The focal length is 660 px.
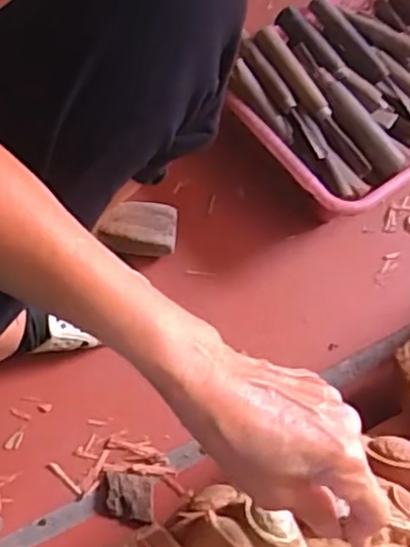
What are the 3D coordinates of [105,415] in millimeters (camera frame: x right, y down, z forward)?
(-95, 133, 638)

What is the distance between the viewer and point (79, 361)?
651 millimetres

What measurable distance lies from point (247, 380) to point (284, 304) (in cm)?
34.5

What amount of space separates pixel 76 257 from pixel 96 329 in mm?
40

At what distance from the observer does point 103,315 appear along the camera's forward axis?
34.8cm

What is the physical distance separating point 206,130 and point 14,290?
0.545ft

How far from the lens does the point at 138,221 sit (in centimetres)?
67.6

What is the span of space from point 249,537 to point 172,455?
0.661 feet

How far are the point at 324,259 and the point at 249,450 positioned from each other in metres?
0.402

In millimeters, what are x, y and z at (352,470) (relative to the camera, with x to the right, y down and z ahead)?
(72, 96, 351)

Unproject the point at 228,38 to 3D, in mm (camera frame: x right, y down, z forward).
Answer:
(15, -140, 383)

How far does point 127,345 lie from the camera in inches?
13.73

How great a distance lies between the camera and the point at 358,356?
0.692 m

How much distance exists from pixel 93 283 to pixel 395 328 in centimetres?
44.2

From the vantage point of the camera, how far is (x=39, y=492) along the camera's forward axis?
608 millimetres

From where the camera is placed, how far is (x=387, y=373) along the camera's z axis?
0.689 meters

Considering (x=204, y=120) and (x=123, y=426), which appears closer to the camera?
(x=204, y=120)

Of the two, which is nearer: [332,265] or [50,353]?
[50,353]

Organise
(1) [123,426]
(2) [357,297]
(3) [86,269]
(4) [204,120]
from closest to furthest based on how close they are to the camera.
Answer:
(3) [86,269] < (4) [204,120] < (1) [123,426] < (2) [357,297]

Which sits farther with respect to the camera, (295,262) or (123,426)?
(295,262)

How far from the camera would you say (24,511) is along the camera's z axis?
1.970 feet

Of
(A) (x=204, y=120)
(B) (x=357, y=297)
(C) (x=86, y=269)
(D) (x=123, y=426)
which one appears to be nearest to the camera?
(C) (x=86, y=269)

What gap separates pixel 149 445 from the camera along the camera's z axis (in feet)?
2.073
